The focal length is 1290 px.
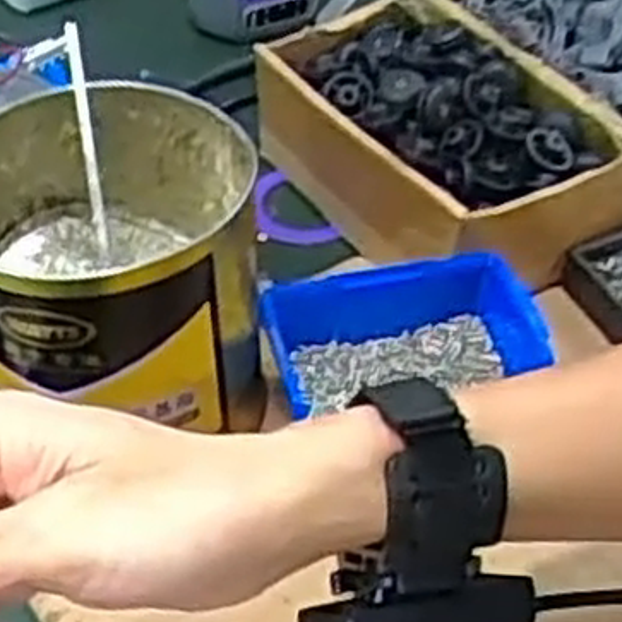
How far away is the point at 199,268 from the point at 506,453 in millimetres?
142

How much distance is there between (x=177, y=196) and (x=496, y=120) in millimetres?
158

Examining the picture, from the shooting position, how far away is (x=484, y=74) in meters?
0.626

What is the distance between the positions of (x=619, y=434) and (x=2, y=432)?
6.98 inches

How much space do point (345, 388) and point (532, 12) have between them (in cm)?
23.8

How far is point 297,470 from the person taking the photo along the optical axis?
350 mm

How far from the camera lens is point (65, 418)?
34.5cm

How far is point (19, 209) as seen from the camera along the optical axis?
1.780 feet

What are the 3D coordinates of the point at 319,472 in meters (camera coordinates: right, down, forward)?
(0.002, 0.043, 0.351)

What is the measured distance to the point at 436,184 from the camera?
576 millimetres

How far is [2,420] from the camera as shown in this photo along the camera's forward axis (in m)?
0.341

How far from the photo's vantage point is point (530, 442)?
14.80 inches

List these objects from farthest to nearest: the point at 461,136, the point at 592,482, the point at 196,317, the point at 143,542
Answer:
the point at 461,136 > the point at 196,317 > the point at 592,482 > the point at 143,542

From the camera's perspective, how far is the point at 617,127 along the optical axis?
0.607 meters

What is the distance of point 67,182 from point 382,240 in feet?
0.515

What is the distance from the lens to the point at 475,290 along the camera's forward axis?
22.55 inches

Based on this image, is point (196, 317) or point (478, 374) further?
point (478, 374)

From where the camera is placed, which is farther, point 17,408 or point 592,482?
point 592,482

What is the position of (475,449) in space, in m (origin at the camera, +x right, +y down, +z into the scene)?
(0.046, 0.039, 0.367)

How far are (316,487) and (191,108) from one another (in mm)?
230

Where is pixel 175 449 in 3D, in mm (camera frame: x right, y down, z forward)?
(-36, 37, 344)

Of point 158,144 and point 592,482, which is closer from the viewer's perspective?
point 592,482

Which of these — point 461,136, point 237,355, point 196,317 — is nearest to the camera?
point 196,317
